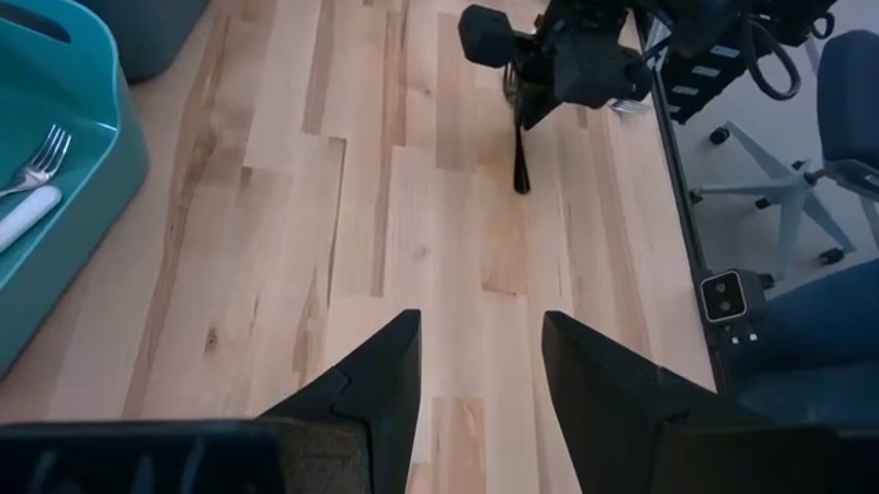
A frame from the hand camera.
Does the end effector need a leftward or rightward shift to align with the teal bin at <62, 81>? Reply in plain English.
Hmm, left.
Tell me how much farther the gripper must advance to line up with the teal bin at <62, 81>. Reply in plain English.
Approximately 27.7 cm.
